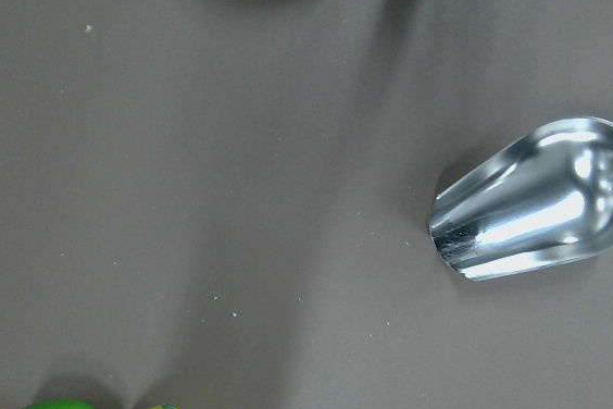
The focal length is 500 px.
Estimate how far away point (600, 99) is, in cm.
37.9
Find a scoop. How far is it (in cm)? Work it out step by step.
Position in the image: (565, 193)
Endpoints: (548, 124), (582, 258)
Span in the image = √((582 - 548)² + (258 - 124)²) = 138 px
True span ≈ 9.8 cm
Depth = focal length × true span / span in the image = 500 × 9.8 / 138 = 35.5 cm
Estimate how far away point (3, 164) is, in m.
0.387
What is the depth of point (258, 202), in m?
0.385
